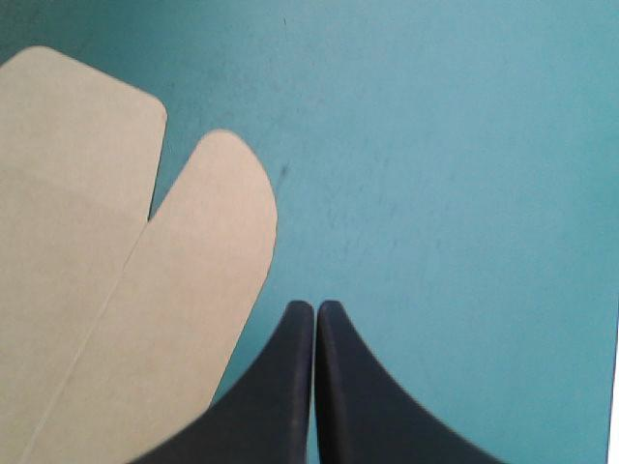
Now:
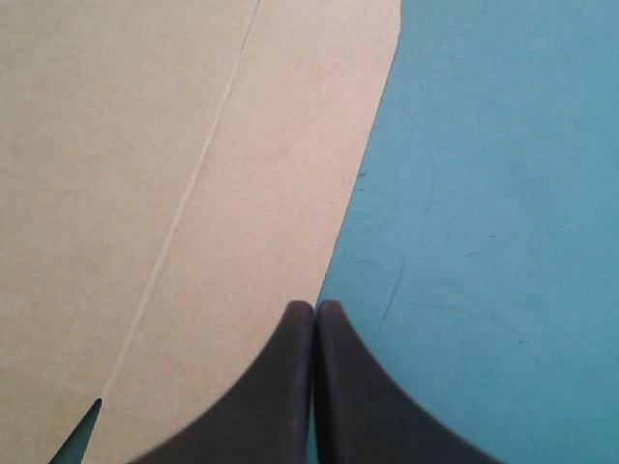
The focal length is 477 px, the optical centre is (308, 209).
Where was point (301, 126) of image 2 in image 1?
[173, 347]
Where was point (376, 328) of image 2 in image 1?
out of view
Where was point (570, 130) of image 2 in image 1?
[397, 370]
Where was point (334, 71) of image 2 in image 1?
[210, 296]
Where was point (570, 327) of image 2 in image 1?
out of view
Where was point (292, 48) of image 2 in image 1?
[176, 271]
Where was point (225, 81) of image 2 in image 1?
[110, 298]
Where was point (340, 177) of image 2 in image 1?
[201, 400]
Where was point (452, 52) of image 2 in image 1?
[313, 289]
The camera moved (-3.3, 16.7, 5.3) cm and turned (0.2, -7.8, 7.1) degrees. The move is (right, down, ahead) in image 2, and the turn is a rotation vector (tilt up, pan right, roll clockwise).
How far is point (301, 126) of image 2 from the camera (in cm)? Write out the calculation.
In image 1: (173, 347)
Lens distortion: small
Corrected for the turn = (173, 347) rotated by (-0.2, 7.8, -7.1) degrees = (258, 356)
Shift in y = 356 − 126 = 230 px
Pixels from centre = 356 − 209 = 147 px
Depth = (focal length × move down − pixels from centre × move ahead) ÷ shift = (477 × 16.7 − 147 × 5.3) ÷ 230 = (7965.9 − 779.1) ÷ 230 = 7186.8 ÷ 230 = 31.2 cm
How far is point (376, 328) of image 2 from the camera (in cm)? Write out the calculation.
In image 1: out of view, so can't triangulate
Estimated depth ≈ 28.5 cm
